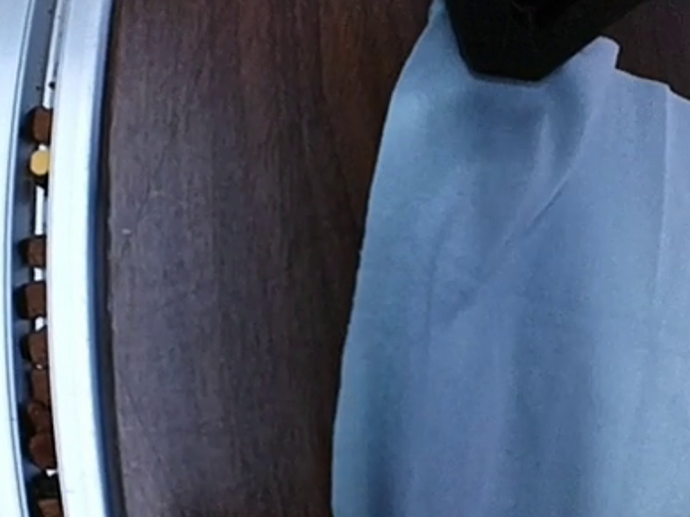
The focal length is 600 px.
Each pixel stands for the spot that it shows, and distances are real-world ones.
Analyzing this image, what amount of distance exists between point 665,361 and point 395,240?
2.76 inches

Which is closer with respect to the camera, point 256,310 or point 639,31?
point 256,310

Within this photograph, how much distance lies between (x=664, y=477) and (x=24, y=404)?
14.4 centimetres

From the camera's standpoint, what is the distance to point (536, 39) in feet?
0.307

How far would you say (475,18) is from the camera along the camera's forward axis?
0.092m

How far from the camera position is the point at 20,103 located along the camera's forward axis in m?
0.117

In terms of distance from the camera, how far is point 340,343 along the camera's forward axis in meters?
0.118

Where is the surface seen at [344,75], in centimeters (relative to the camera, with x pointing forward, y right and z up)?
(12.6, 0.0, 3.9)

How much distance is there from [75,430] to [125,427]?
0.011 meters

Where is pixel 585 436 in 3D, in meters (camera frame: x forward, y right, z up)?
(0.120, 0.052, -0.038)

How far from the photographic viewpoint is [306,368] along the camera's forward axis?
116mm

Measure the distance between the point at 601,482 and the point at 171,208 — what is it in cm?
10.9

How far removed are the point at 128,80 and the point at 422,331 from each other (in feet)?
0.266

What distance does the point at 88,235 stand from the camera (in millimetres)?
115

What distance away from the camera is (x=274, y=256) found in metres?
0.119

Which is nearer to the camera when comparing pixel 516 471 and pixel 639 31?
pixel 516 471

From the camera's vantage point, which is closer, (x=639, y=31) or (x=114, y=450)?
(x=114, y=450)

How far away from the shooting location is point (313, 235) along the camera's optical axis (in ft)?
0.394

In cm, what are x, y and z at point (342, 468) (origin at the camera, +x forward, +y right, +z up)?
(11.4, -0.1, -4.1)

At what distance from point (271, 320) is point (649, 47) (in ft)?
0.387

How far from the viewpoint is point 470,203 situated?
123mm
